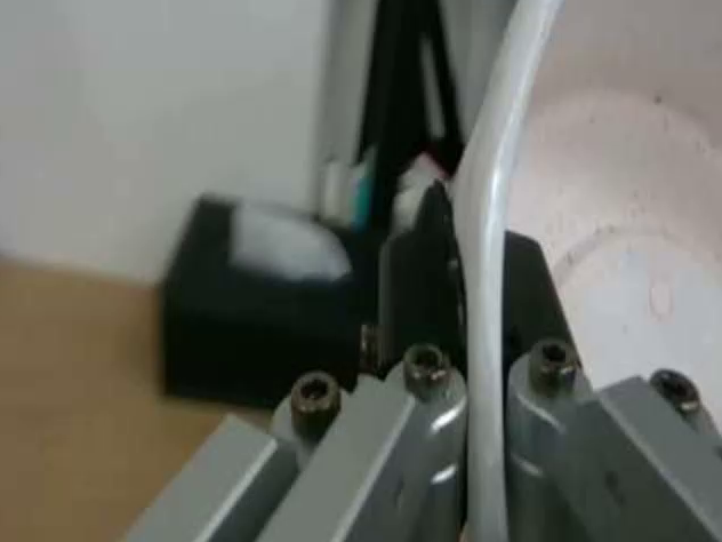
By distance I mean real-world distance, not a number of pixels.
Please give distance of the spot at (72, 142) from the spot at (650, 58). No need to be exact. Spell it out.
fifty-one centimetres
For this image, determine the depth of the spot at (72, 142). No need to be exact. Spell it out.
fifty-four centimetres
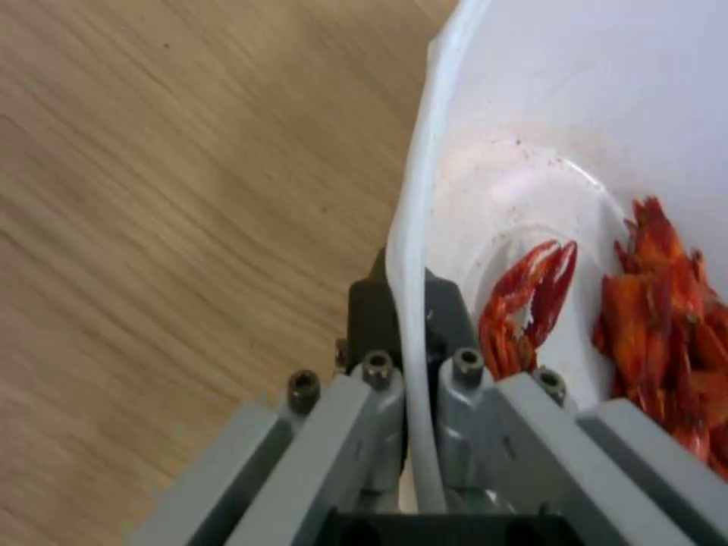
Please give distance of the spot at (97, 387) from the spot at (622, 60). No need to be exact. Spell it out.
twenty-five centimetres
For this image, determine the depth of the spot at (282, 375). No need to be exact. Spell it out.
fifteen centimetres
